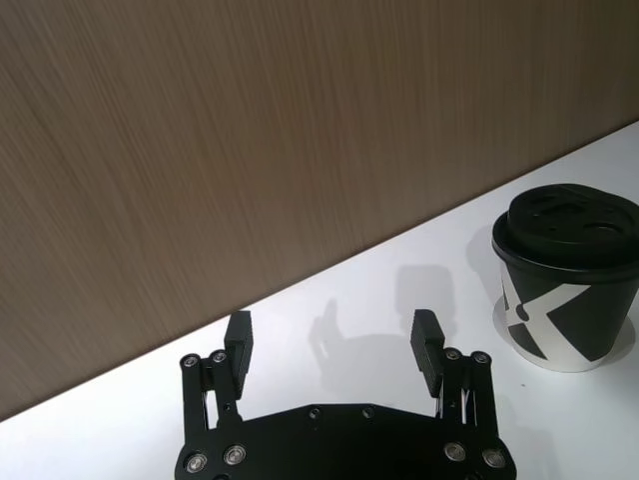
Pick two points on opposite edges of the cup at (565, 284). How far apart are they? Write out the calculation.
True span ≈ 12.8 cm
Opposite edges: (565, 184), (565, 371)
Span in pixels = 371 − 184 = 187 px
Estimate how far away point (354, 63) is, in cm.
37.3
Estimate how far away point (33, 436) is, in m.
0.318
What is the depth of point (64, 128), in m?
0.291
